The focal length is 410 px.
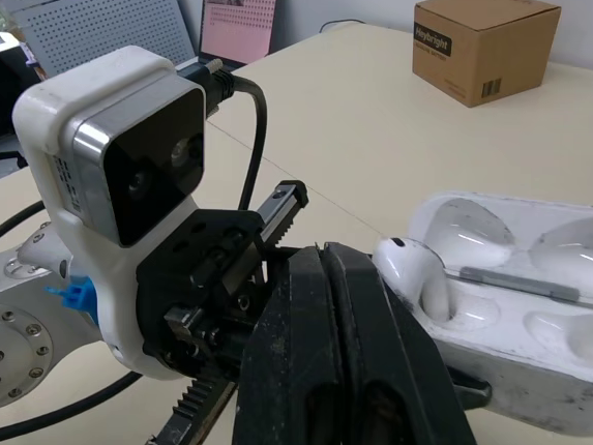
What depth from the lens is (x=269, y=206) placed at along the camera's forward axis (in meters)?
0.168

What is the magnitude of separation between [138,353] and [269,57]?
27.20 inches

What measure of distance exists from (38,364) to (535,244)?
0.216 meters

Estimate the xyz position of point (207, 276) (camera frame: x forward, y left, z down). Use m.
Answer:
(0.129, 0.029, 0.017)

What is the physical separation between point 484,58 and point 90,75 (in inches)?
18.29

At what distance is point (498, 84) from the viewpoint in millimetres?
479

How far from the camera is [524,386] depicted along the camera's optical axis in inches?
3.25

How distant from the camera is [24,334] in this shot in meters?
0.182

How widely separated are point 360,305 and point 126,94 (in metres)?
0.085

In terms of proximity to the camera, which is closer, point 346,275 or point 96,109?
point 346,275

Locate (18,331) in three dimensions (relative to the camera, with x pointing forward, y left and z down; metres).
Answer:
(0.181, 0.128, 0.050)

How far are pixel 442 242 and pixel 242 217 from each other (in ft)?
0.248

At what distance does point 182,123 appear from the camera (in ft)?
0.382

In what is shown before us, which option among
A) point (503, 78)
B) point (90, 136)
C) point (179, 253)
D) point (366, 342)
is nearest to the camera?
point (366, 342)

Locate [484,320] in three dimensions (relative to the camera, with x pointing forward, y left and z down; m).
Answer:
(0.082, -0.039, 0.020)

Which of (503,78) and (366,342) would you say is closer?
(366,342)

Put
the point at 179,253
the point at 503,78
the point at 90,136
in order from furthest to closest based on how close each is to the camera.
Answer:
the point at 503,78 > the point at 179,253 > the point at 90,136

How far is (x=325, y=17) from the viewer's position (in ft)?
2.814

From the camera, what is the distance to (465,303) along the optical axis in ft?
0.281

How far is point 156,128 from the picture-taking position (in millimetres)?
108

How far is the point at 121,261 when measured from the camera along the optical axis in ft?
0.452

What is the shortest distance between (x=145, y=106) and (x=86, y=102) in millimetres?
15

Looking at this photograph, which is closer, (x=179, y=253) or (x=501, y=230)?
(x=501, y=230)
